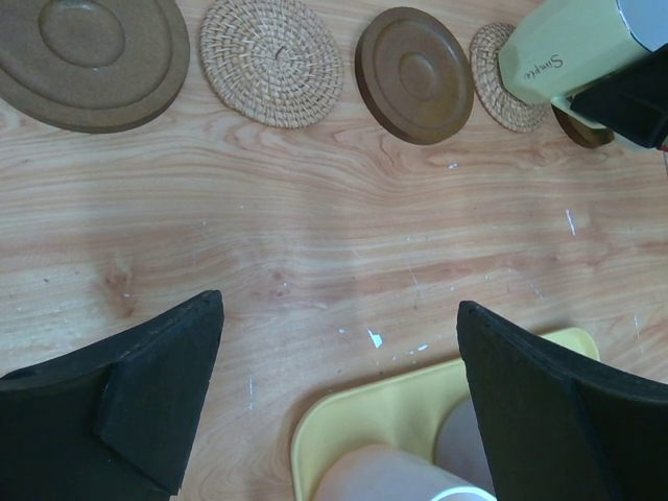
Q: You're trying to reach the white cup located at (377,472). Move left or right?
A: right
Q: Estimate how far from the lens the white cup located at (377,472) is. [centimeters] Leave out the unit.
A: 22.8
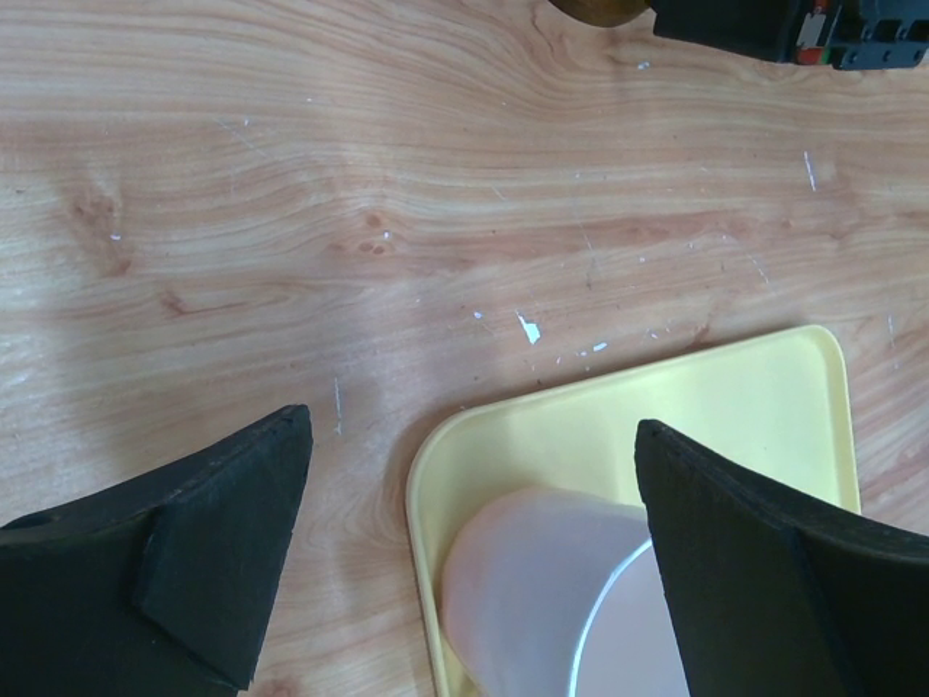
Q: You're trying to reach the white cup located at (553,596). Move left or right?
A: right
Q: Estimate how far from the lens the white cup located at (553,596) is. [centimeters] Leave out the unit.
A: 16.8
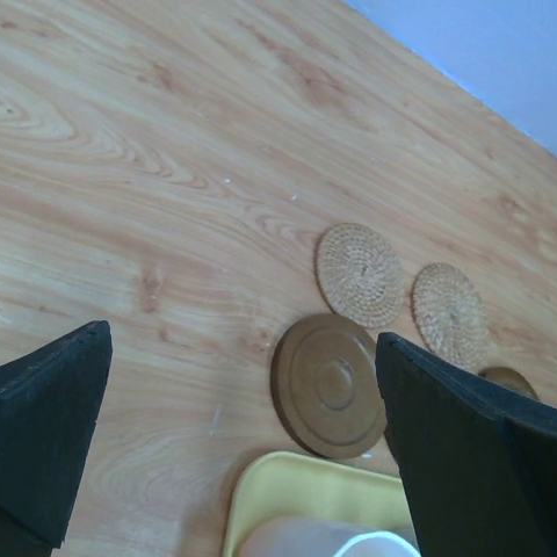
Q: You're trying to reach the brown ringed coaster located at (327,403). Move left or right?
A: right
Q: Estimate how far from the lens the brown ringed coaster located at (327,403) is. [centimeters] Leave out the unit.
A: 34.1
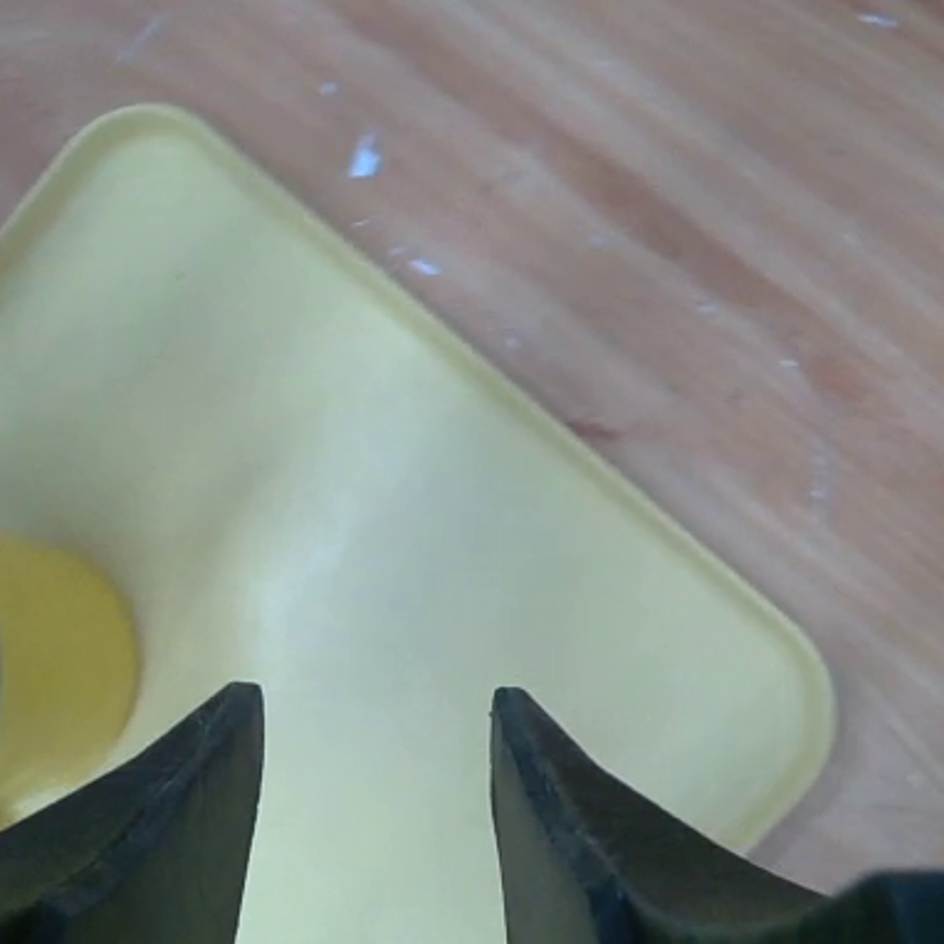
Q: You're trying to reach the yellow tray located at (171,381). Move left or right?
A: left
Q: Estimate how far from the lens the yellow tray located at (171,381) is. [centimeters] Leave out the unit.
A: 31.8
